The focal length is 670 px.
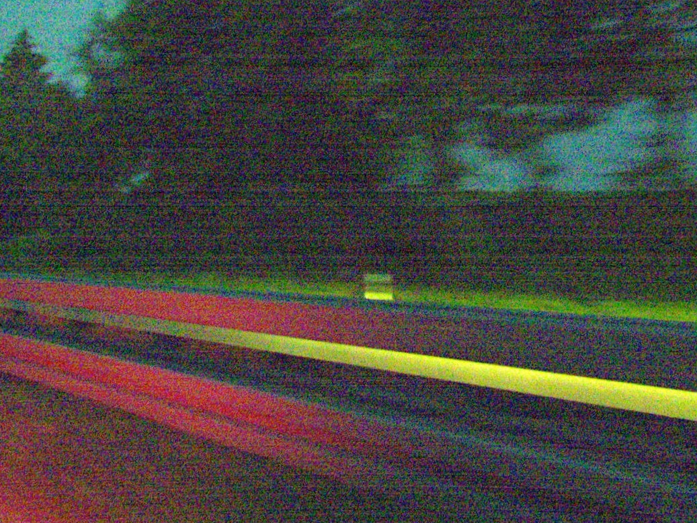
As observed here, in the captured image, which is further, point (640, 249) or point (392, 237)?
point (392, 237)

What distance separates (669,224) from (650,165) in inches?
59.2

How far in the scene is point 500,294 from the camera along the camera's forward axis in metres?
17.9

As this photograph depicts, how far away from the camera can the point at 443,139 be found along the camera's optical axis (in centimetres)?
1941

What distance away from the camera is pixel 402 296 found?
20.4 meters

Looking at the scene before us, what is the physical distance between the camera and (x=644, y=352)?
33.4 feet

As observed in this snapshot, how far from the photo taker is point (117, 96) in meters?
27.9

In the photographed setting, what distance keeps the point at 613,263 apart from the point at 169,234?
823 inches

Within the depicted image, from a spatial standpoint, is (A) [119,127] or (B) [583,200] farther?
(A) [119,127]

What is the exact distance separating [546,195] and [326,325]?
9.10m

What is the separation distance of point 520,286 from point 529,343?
674 centimetres

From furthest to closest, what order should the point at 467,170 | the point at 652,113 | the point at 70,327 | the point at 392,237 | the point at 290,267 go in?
the point at 290,267, the point at 392,237, the point at 467,170, the point at 652,113, the point at 70,327

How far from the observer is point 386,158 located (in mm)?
19967

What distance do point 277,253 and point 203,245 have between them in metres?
4.01

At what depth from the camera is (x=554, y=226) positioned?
18.4 meters

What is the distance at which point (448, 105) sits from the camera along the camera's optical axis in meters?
19.7

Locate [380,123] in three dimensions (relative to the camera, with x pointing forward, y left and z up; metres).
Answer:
(21.87, -1.06, 4.42)

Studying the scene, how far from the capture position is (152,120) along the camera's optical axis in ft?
83.0

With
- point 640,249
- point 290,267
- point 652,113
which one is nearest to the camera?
point 640,249

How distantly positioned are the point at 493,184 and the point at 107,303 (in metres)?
12.1

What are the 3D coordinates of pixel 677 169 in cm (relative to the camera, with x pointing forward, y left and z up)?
(1644, -834, 227)

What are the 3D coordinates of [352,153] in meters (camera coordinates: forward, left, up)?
(22.95, -0.16, 3.62)

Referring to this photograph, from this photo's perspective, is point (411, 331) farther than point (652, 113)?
No
